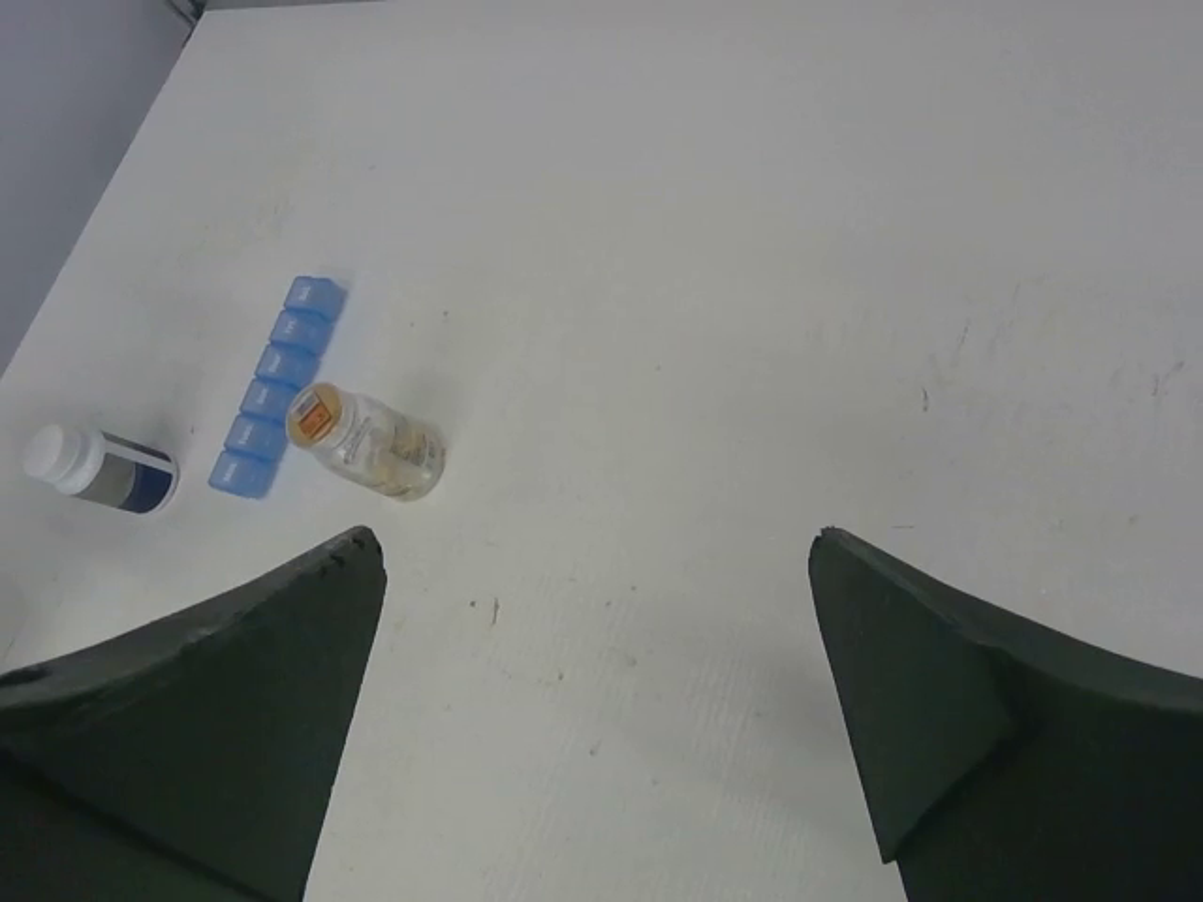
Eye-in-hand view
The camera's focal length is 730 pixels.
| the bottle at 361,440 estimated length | 9.9 cm |
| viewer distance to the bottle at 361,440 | 41.3 cm |
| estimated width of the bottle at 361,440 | 4.8 cm |
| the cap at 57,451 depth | 48.9 cm |
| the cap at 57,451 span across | 4.0 cm |
